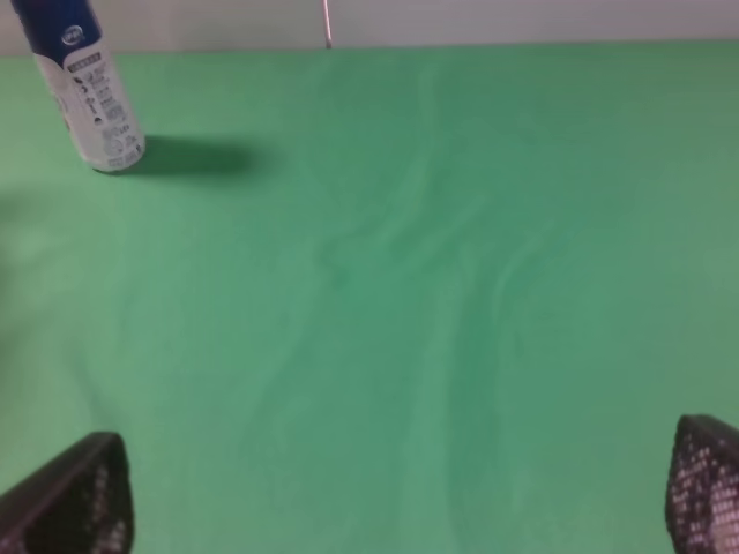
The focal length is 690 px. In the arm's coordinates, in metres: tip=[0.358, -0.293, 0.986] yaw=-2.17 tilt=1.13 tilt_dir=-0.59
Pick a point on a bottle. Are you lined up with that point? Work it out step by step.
Bottle: at (73, 57)
Where the gripper would land, going straight down: below the image
Gap right in the image ≈ -0.201 m
Gap up in the image ≈ 0.371 m
Image right, in the arm's axes = (cos(yaw), sin(yaw)) = (cos(-2.17), sin(-2.17)) = (-0.564, -0.826)
Image up, in the arm's axes = (-sin(yaw), cos(yaw)) = (0.826, -0.564)
Move = gap right * image right + gap up * image up = -0.201 * (-0.564, -0.826) + 0.371 * (0.826, -0.564) = (0.420, -0.043) m
Target = tip + move = (0.358, -0.293) + (0.420, -0.043) = (0.778, -0.336) m
Length of the move = sqrt(0.420^2 + (-0.043)^2) = 0.422 m
Lined up (within 0.02 m)? 0.422 >= 0.02, so no
